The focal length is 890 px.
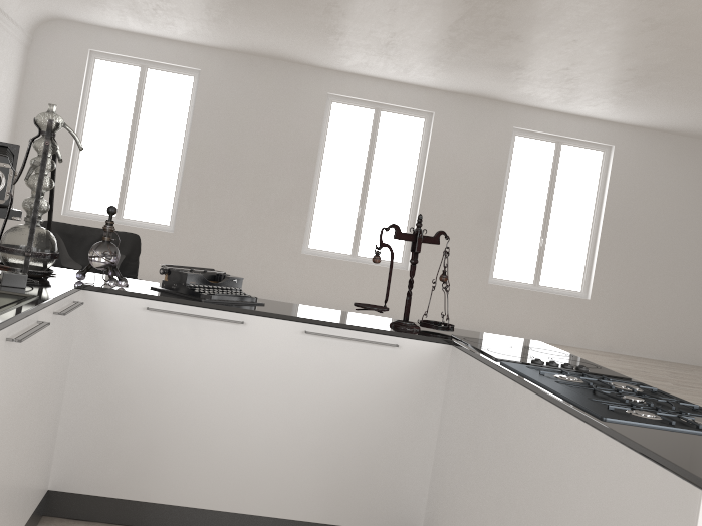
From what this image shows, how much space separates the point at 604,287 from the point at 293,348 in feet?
40.6

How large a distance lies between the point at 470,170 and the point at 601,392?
478 inches

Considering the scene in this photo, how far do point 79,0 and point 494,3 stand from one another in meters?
6.05

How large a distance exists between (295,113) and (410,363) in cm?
1101

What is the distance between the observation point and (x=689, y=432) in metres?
2.24

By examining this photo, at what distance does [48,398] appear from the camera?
303cm

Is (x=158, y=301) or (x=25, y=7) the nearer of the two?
(x=158, y=301)

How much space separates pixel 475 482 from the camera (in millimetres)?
3017

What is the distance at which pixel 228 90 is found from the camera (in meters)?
14.0

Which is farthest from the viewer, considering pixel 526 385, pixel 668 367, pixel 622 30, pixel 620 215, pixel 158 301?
pixel 620 215

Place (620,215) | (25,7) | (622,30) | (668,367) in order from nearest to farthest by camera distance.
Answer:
(622,30)
(25,7)
(668,367)
(620,215)

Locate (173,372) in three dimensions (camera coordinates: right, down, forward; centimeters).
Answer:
(-68, 42, 341)

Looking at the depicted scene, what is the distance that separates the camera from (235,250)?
556 inches

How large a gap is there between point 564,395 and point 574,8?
707 centimetres

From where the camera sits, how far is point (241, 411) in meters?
3.46

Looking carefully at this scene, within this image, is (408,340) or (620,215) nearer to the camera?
(408,340)

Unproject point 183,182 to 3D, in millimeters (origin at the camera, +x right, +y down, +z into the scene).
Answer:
(-2651, -1279, 13943)

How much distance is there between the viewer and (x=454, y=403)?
11.2ft

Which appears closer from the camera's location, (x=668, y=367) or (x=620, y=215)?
(x=668, y=367)

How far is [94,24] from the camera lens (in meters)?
13.5

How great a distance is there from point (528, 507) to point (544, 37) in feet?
27.4

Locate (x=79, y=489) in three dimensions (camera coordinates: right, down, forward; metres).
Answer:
(-1.03, 0.86, 3.39)

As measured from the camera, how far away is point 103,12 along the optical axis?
493 inches
